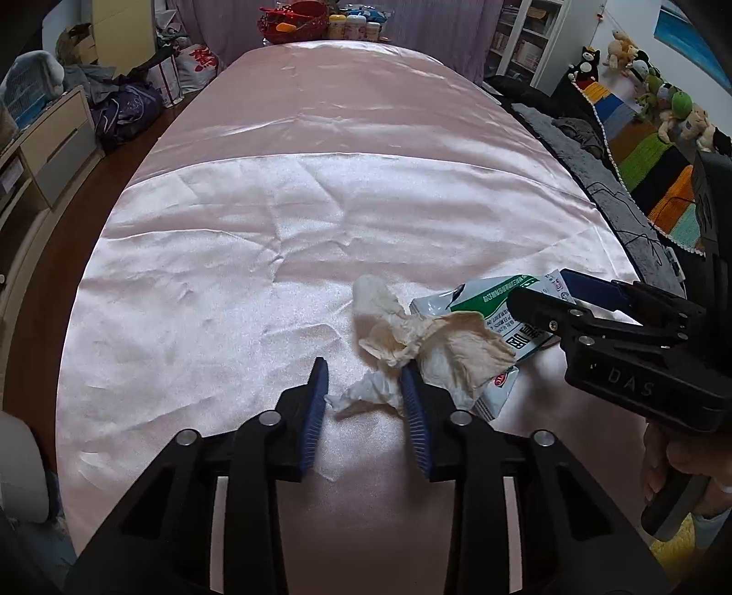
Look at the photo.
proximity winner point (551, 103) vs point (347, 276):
point (347, 276)
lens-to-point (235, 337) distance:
13 centimeters
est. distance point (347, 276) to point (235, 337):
7 centimeters
